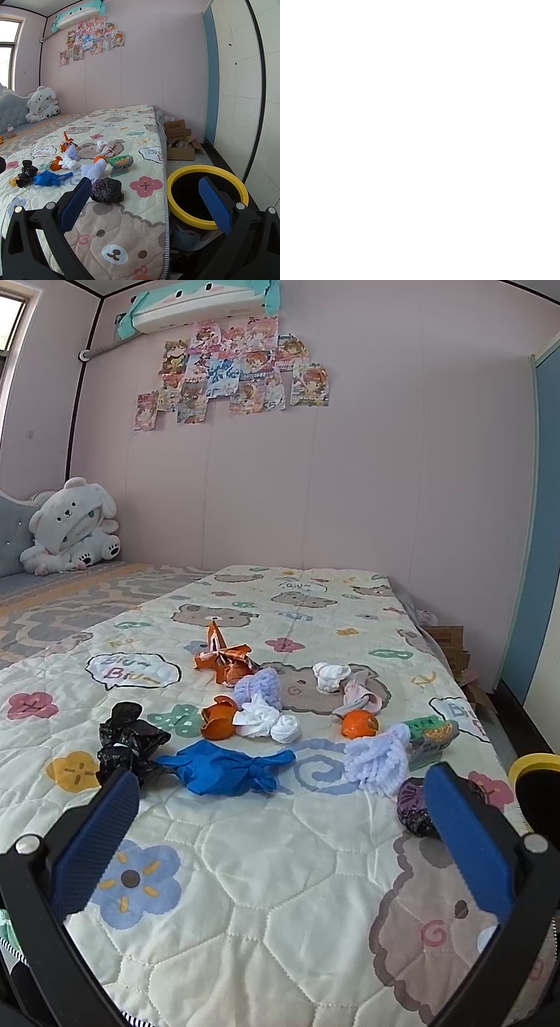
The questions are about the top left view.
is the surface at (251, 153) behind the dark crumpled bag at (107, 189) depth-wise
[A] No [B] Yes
B
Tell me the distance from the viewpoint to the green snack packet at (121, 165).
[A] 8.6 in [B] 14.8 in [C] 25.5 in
B
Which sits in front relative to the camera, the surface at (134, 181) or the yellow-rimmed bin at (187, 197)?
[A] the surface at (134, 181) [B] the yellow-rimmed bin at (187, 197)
A
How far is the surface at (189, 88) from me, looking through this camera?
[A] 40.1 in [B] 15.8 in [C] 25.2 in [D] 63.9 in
D
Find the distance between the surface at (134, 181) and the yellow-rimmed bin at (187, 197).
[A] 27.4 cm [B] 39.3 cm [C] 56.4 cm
A
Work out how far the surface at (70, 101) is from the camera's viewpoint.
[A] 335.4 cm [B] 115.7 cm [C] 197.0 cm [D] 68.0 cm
C
